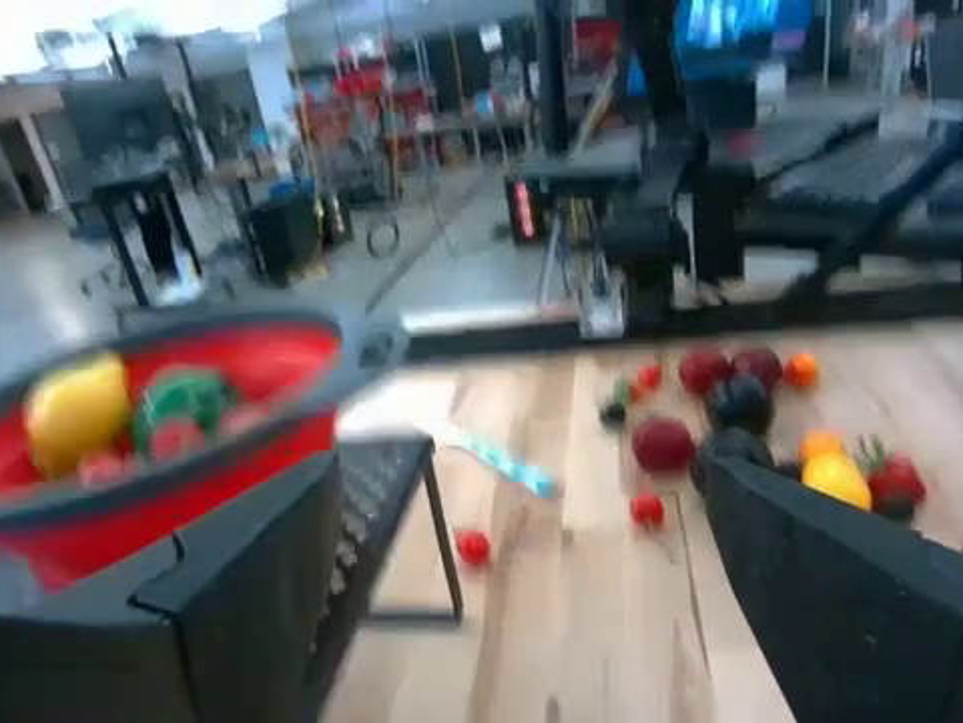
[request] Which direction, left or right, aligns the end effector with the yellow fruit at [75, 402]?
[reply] left
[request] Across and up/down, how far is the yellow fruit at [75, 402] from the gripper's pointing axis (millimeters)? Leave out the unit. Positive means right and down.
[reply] (-201, 68)
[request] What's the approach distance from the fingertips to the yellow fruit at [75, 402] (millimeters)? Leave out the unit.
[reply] 192
